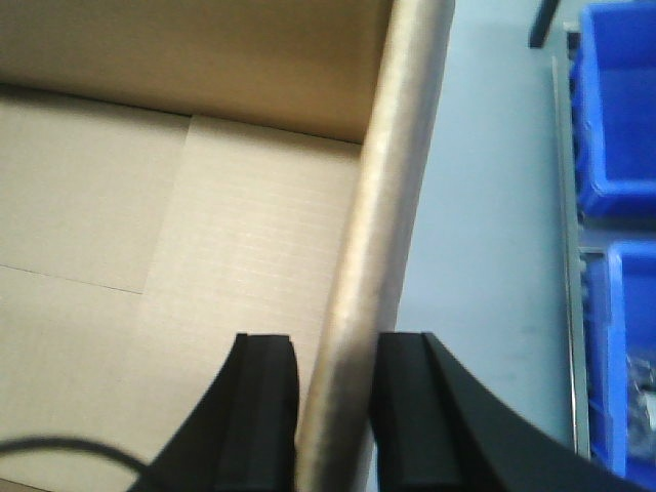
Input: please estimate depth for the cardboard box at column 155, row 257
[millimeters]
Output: 331 mm
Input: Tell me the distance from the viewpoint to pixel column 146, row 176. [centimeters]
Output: 34.3 cm
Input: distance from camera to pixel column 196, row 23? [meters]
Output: 0.242 m
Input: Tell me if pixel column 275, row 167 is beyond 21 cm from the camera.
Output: yes
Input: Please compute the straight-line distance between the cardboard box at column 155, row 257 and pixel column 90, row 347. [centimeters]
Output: 6.8 cm
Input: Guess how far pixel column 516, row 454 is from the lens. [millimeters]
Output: 70 mm
